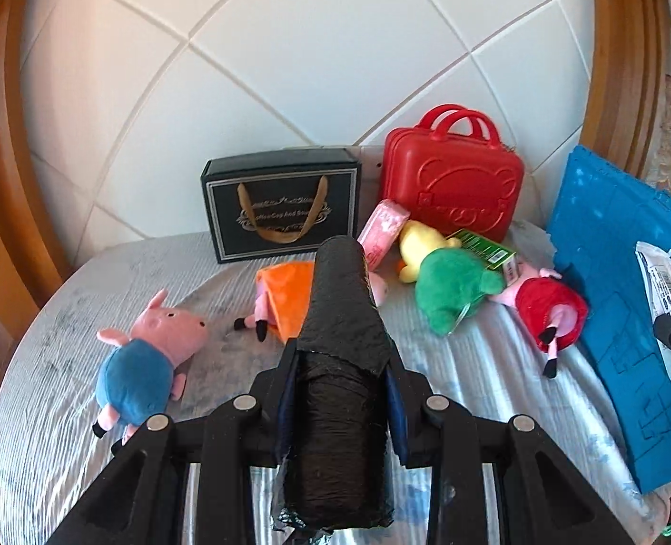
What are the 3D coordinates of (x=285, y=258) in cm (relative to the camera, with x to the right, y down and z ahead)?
(-9.4, -2.6, 54.4)

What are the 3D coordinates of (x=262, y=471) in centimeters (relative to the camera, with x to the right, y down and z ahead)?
(-7.9, 21.4, 25.5)

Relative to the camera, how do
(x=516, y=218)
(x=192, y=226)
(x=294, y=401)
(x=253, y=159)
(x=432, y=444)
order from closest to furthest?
(x=432, y=444) < (x=294, y=401) < (x=253, y=159) < (x=192, y=226) < (x=516, y=218)

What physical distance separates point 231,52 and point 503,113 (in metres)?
0.631

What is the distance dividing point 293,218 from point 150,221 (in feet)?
1.183

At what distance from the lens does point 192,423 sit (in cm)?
7.3

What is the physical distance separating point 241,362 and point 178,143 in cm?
44.0

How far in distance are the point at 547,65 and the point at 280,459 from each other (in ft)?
3.049

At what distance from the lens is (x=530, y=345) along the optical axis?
387 millimetres

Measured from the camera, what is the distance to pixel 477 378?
0.351 metres

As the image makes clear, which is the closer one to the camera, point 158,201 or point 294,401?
point 294,401

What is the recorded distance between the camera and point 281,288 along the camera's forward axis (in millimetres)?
366

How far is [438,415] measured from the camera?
0.072 meters

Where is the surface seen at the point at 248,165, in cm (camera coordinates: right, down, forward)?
(-14.4, -17.6, 44.6)

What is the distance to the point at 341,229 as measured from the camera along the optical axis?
546mm

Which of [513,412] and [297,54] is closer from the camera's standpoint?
[513,412]

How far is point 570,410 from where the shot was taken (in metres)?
0.287

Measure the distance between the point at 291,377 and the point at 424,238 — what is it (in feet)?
1.323

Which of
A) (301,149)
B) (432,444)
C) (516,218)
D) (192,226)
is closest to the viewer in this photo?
(432,444)

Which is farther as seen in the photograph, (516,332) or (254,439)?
(516,332)

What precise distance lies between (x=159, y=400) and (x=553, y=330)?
0.513 m

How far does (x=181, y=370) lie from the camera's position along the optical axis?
34.0 cm

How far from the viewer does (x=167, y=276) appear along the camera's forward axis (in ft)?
1.626
